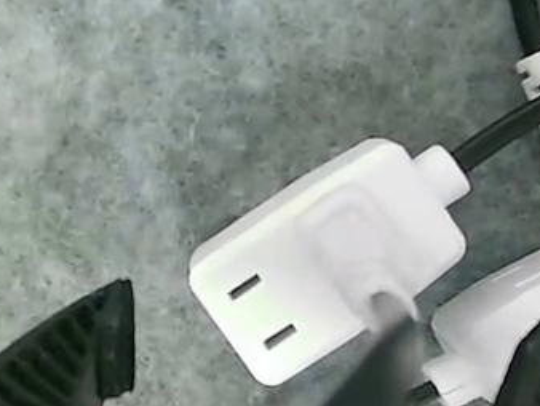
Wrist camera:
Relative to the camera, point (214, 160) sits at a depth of 6.1 in.
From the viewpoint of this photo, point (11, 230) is 6.1 in away.
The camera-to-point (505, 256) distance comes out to 6.5 in.
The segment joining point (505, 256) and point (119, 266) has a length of 3.4 in.
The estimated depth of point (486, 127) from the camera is 6.1 in.
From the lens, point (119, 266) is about 6.2 in away.
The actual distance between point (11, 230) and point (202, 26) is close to 2.4 in.
